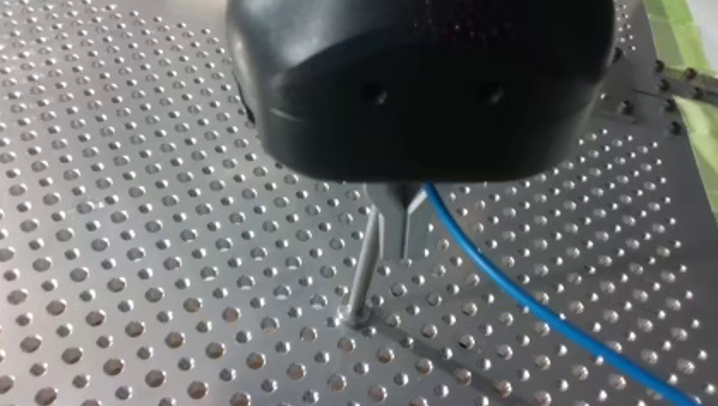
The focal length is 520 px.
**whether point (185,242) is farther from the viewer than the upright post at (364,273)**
Yes.

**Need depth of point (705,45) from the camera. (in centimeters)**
Estimated at 51.8 cm.

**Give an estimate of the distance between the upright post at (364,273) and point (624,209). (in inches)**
I get 8.3 in.

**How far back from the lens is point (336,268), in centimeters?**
Its depth is about 28.9 cm.

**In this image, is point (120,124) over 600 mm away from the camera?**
No.

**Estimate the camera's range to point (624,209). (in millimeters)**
Depth: 350 mm.

